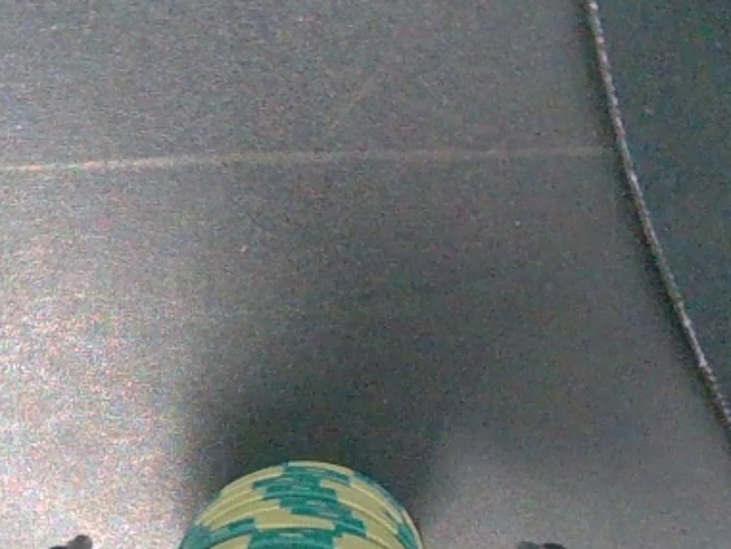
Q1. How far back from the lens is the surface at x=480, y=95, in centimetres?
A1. I'd estimate 12 cm.

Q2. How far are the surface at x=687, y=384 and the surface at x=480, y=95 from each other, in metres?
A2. About 0.06 m apart.

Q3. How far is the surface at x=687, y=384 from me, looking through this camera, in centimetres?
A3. Approximately 12 cm.

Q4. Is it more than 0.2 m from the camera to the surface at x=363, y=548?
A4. no

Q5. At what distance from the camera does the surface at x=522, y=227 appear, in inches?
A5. Looks like 5 in.

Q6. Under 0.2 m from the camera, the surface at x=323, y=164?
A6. yes

